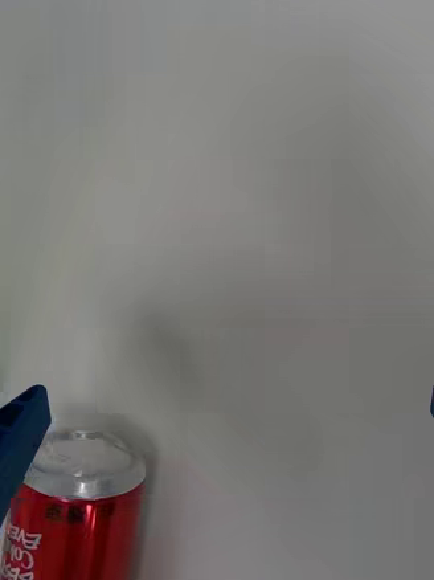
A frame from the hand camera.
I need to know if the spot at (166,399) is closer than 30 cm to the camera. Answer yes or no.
yes

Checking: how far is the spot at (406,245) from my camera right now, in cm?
18.7 cm or so.

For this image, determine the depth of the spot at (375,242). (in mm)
Its depth is about 192 mm.

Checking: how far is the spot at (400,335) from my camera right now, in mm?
Its depth is about 190 mm.

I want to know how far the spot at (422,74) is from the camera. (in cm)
18.1 cm or so.

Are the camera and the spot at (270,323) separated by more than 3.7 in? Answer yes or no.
yes

